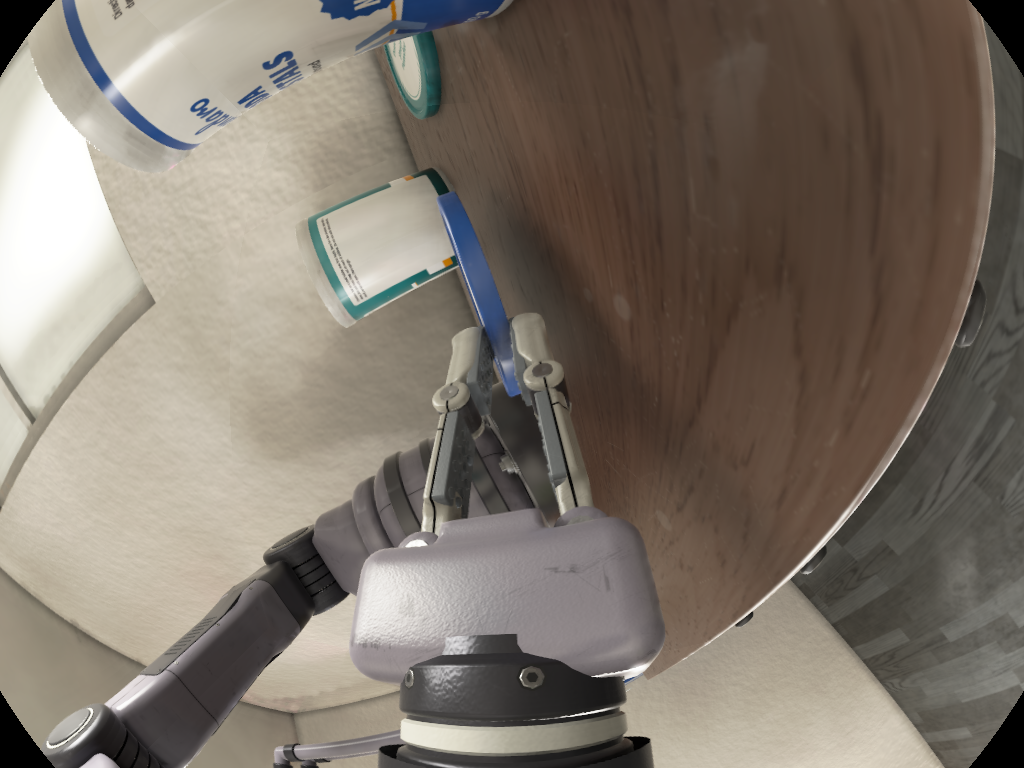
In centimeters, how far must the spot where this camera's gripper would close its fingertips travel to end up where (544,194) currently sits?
7.1

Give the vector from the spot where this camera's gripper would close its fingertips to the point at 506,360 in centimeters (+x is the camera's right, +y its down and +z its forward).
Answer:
(0.1, -0.1, 1.4)

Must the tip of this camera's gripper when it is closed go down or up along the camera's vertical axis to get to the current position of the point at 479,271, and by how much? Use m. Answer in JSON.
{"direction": "up", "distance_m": 0.033}

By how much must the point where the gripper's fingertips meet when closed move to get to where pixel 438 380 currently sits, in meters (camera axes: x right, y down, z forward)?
(-0.097, 0.004, 0.355)

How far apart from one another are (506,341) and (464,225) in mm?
48

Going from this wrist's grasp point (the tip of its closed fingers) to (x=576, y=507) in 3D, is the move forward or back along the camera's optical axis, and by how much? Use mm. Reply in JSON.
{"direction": "back", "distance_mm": 62}

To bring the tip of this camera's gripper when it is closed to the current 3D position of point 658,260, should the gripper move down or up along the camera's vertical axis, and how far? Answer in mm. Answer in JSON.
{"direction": "up", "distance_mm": 27}

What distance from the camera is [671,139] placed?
6.3 cm

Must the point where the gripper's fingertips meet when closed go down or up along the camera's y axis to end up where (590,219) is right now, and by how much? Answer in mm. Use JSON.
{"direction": "up", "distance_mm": 48}

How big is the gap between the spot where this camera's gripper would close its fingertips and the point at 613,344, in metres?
0.049

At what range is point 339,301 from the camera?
24.4 cm

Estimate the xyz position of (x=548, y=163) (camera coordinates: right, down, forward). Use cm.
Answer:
(1.4, -8.2, 11.6)

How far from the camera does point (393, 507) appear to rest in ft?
1.047

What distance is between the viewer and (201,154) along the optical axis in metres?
0.220

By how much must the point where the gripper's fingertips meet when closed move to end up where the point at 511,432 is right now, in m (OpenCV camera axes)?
(0.003, 0.053, 0.199)

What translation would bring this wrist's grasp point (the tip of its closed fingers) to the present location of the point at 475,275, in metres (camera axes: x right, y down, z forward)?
(-0.010, -0.031, -0.002)

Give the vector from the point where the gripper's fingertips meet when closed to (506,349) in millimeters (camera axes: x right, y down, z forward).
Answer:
(2, -5, 11)

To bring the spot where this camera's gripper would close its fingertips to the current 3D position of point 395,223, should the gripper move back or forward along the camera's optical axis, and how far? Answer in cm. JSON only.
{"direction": "forward", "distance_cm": 10.6}
